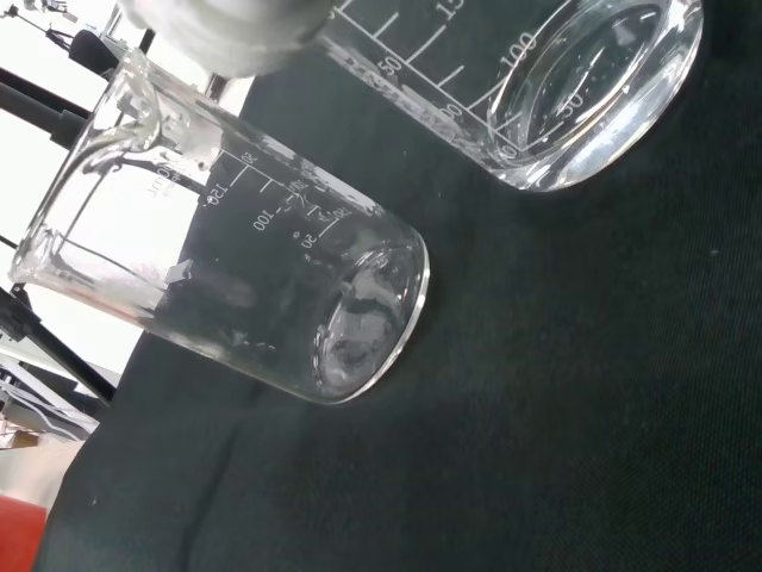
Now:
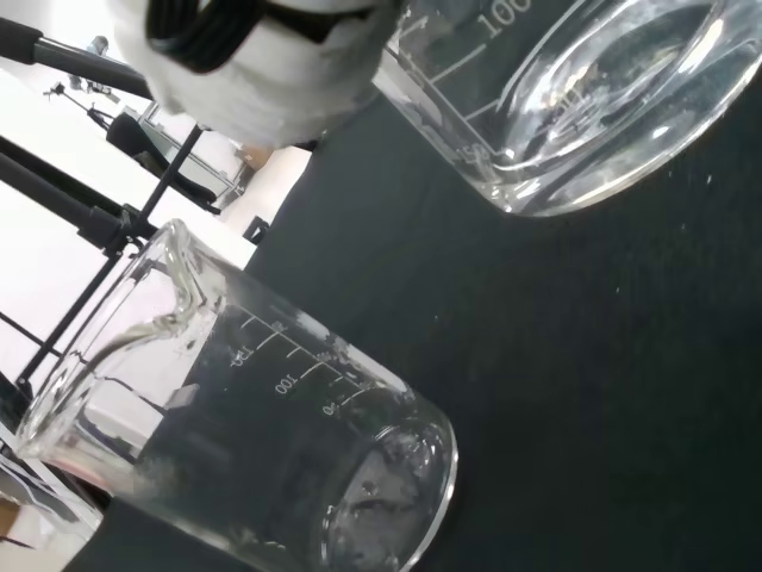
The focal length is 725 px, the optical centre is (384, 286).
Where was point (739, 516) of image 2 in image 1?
[673, 245]
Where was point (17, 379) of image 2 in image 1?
[12, 288]
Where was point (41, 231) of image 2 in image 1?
[16, 159]
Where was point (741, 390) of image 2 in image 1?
[677, 142]
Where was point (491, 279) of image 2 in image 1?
hidden
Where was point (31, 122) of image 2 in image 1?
out of view
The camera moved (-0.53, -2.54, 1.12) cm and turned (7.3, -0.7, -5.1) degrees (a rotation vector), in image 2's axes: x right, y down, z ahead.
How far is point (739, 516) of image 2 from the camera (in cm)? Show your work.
Match in image 1: (673, 245)
Lens distortion: small
Corrected for the turn = (673, 245) rotated by (-7.3, 0.7, 5.1) degrees = (683, 364)
Parallax in y = 364 - 516 = -152 px
Pixels from centre = 364 - 286 = 78 px
Depth = (focal length × move down - pixels from centre × move ahead) / parallax = (725 × (-2.54) - 78 × 1.12) / (-152) = (-1841.5 - 87.36) / (-152) = -1928.86 / (-152) = 12.7 cm
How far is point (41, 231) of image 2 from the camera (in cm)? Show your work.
Match in image 1: (16, 159)
Lens distortion: small
Corrected for the turn = (16, 159) rotated by (-7.3, 0.7, 5.1) degrees = (41, 222)
Parallax in y = 222 - 231 = -9 px, too small to triangulate
Depth by eye ≈ 207.9 cm
